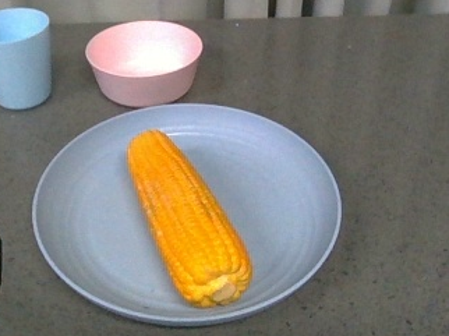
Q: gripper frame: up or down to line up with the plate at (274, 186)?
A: down
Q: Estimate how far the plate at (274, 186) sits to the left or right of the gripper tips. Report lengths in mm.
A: right 65 mm
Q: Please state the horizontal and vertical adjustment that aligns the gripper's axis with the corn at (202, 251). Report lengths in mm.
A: right 4 mm; down 178 mm
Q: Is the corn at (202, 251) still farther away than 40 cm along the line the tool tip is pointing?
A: nope
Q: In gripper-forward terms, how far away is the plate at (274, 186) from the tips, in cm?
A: 28.6 cm
